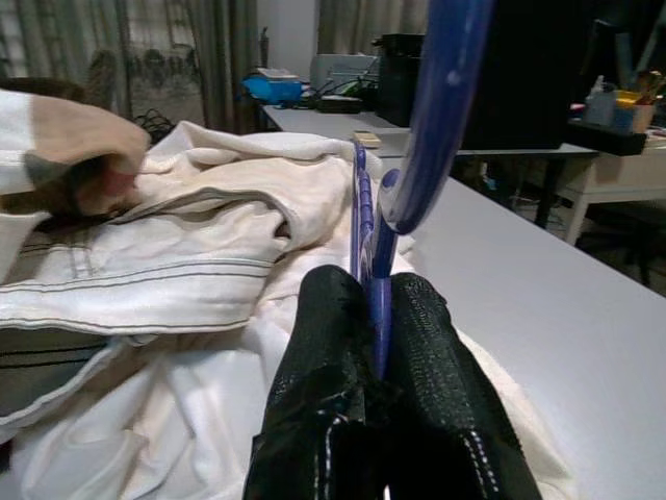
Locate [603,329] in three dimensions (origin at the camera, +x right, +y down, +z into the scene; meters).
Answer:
(0.205, 0.061, 0.322)

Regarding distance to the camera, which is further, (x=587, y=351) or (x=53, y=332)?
(x=587, y=351)

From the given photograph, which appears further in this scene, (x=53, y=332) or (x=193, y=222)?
(x=193, y=222)

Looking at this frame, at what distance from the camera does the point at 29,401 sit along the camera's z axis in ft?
0.537

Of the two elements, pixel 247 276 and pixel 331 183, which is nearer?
pixel 247 276

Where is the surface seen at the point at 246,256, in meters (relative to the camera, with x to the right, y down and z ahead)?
(-0.048, 0.004, 0.225)

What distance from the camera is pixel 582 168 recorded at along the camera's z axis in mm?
928

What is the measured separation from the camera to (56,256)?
0.197m

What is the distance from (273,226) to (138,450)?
0.132 meters

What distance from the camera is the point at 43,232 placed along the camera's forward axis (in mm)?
215

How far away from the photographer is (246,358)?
8.28 inches

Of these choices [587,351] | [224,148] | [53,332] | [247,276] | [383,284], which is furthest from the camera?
[224,148]

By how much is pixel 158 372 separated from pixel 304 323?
0.153m

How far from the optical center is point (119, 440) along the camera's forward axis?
17.7cm

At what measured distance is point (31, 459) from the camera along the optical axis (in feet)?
0.550

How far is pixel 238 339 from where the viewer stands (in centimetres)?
21.7

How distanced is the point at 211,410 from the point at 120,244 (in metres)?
0.100

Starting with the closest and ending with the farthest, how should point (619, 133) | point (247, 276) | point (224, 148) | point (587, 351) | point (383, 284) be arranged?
point (383, 284)
point (247, 276)
point (587, 351)
point (224, 148)
point (619, 133)

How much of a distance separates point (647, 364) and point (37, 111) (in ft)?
1.309

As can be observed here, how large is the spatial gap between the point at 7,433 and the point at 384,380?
17.5 cm

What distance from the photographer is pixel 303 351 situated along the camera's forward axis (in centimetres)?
6.7

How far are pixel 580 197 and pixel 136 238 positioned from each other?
0.990 metres

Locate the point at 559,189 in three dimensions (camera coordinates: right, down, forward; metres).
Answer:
(0.526, -0.144, 0.984)
